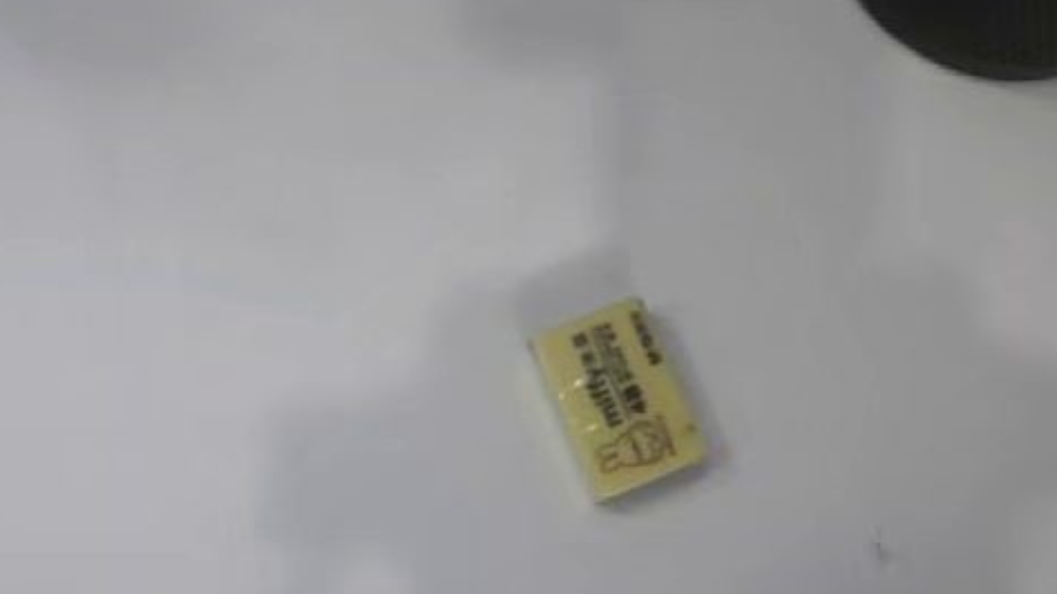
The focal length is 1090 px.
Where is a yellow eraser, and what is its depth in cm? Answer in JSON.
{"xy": [622, 400], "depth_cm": 19.5}
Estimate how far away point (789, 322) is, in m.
0.212
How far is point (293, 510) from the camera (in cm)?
19.6
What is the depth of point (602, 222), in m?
0.210
